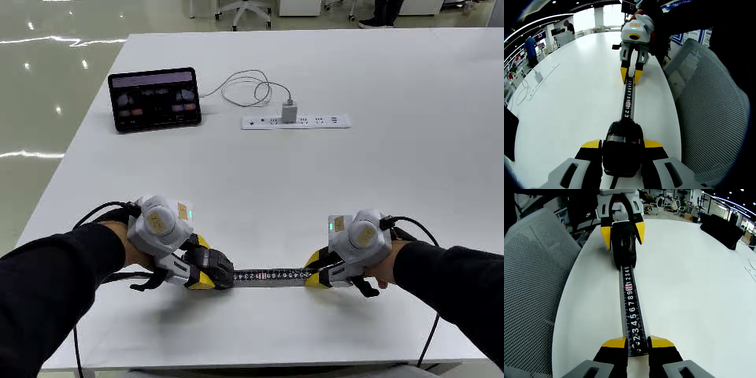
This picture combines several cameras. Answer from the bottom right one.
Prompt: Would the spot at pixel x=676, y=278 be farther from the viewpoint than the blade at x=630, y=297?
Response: Yes

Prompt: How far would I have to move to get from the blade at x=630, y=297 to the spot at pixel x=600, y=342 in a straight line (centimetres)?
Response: ~7.9 cm

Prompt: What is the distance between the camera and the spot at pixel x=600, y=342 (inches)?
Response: It's roughly 4.8 in from the lens.

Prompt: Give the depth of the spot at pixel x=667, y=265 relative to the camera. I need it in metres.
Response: 0.214 m or so.

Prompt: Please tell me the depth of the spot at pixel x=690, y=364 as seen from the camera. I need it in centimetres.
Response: Its depth is about 4.5 cm.

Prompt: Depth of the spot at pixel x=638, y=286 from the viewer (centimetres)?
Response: I'd estimate 18.1 cm.

